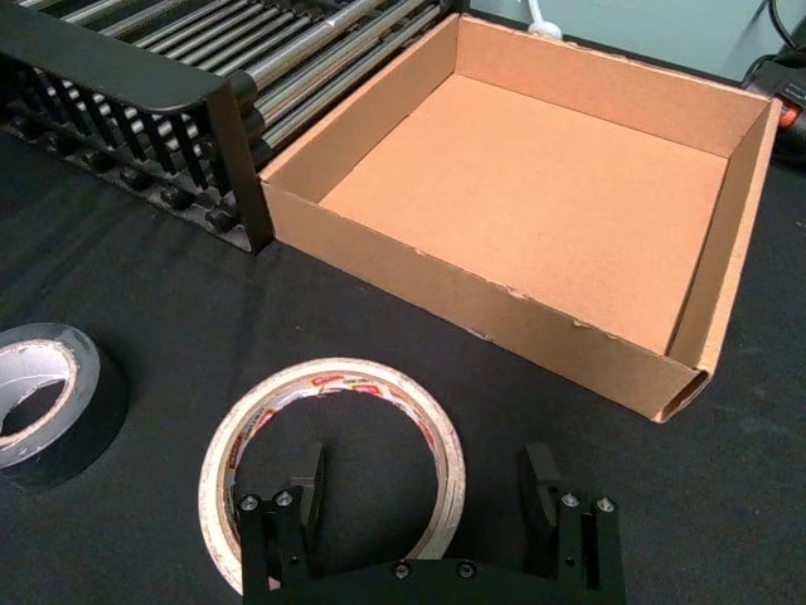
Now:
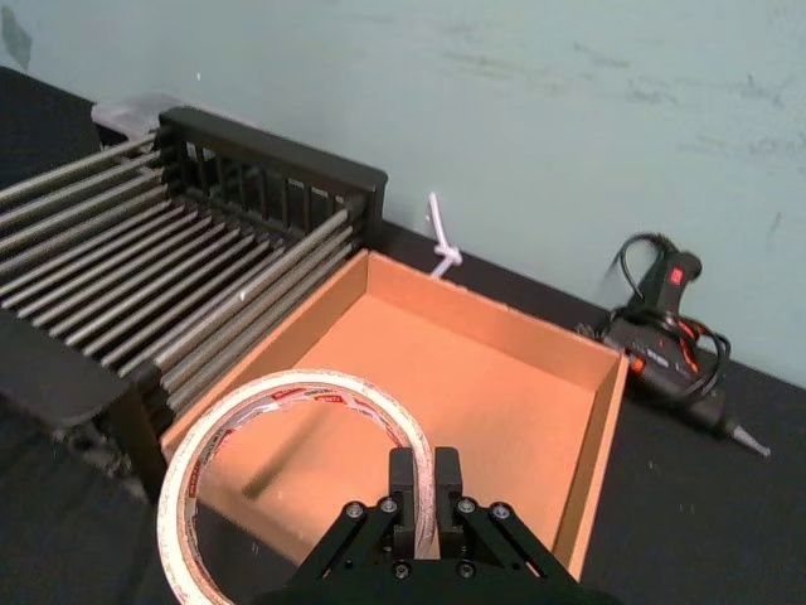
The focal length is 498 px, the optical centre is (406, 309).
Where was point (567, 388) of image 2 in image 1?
[694, 156]
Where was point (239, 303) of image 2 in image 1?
[330, 31]
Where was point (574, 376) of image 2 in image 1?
[704, 140]
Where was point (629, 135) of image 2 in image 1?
out of view
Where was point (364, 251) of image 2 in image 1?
[455, 15]
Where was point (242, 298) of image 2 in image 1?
[332, 25]
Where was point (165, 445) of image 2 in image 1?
[265, 179]
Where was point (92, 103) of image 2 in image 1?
out of view
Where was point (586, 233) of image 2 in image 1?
out of view
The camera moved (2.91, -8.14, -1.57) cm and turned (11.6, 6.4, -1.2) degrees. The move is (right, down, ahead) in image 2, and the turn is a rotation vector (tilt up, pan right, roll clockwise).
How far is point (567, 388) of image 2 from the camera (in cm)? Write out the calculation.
Match in image 1: (694, 156)
Lens distortion: small
With the camera's turn undone = (694, 156) rotated by (-11.6, -6.4, 1.2) degrees = (617, 271)
Parallax in y = 271 − 388 = -117 px
Pixels from centre = 271 − 309 = -38 px
Depth = (focal length × move down − pixels from centre × move ahead) / parallax = (498 × (-8.14) − (-38) × (-1.57)) / (-117) = (-4053.72 − 59.66) / (-117) = -4113.38 / (-117) = 35.2 cm
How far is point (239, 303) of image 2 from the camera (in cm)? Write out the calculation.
Match in image 1: (330, 31)
Lens distortion: small
With the camera's turn undone = (330, 31) rotated by (-11.6, -6.4, 1.2) degrees = (285, 145)
Parallax in y = 145 − 303 = -158 px
Pixels from centre = 145 − 309 = -164 px
Depth = (focal length × move down − pixels from centre × move ahead) / parallax = (498 × (-8.14) − (-164) × (-1.57)) / (-158) = (-4053.72 − 257.48) / (-158) = -4311.2 / (-158) = 27.3 cm
